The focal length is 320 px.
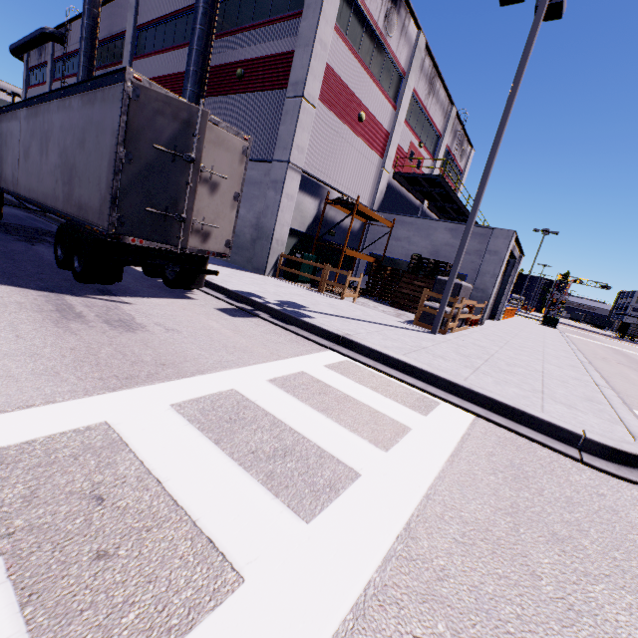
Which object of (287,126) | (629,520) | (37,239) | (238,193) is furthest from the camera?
(287,126)

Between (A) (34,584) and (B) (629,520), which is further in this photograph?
(B) (629,520)

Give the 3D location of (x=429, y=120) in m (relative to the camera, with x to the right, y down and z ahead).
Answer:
(7.82, -14.12, 22.64)

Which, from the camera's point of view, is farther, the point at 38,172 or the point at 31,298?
the point at 38,172

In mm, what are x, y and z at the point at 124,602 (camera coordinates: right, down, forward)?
(-961, 1398, 1572)

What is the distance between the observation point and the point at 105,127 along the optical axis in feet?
19.2

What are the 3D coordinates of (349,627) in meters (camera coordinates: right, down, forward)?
(0.16, 1.65, 1.71)

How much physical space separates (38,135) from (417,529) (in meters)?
12.2

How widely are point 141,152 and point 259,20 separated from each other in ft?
44.9

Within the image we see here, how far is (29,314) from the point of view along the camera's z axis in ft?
15.2

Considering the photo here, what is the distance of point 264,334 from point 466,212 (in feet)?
81.7

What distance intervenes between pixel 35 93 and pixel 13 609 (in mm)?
48279

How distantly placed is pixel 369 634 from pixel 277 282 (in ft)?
39.7

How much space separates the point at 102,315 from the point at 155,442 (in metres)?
3.58

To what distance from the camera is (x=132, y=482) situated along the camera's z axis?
7.41 feet

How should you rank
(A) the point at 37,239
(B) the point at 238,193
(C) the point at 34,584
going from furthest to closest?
(A) the point at 37,239, (B) the point at 238,193, (C) the point at 34,584

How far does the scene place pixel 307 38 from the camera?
12.7m

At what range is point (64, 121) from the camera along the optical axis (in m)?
7.24

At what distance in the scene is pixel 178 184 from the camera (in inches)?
238

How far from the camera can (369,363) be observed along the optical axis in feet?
20.2

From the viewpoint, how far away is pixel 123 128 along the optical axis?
5477mm

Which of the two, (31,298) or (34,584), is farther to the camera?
(31,298)

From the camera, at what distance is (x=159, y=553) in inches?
72.4
